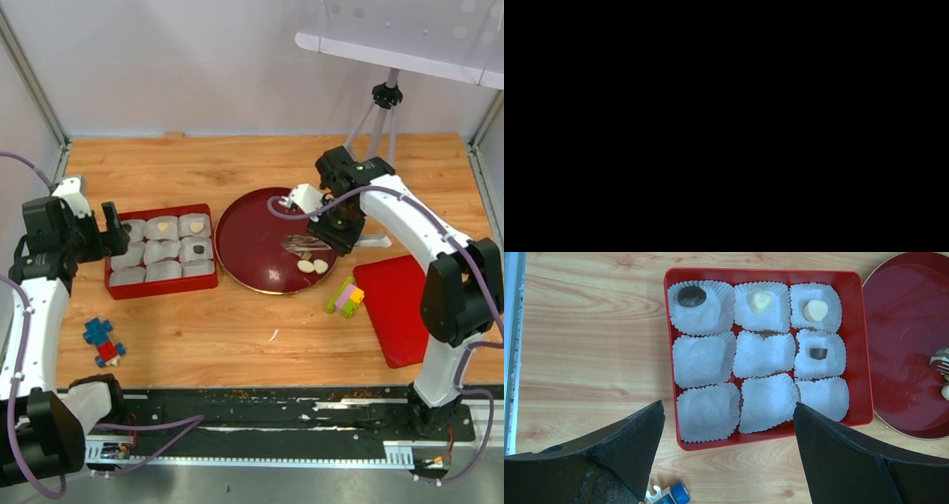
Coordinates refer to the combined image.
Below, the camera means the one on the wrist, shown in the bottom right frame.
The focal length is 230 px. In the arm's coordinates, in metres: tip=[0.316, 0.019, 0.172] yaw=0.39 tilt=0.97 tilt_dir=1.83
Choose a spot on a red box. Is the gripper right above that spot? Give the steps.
Red box: at (860, 346)
Going straight down, the gripper lands at: (708, 401)
Error right in the picture ≈ 0.202 m
Error up in the picture ≈ 0.075 m
Picture right, in the arm's axes = (cos(yaw), sin(yaw)) = (cos(0.39), sin(0.39)) = (0.925, 0.380)
Picture up, in the arm's axes = (-sin(yaw), cos(yaw)) = (-0.380, 0.925)
Move = error right × picture right + error up × picture up = 0.202 × (0.925, 0.380) + 0.075 × (-0.380, 0.925) = (0.158, 0.146) m
New position = tip + move = (0.316, 0.019) + (0.158, 0.146) = (0.474, 0.165) m
Length of the move = √(0.158² + 0.146²) = 0.215 m
Lined up (within 0.02 m)? 0.215 ≥ 0.02, so no
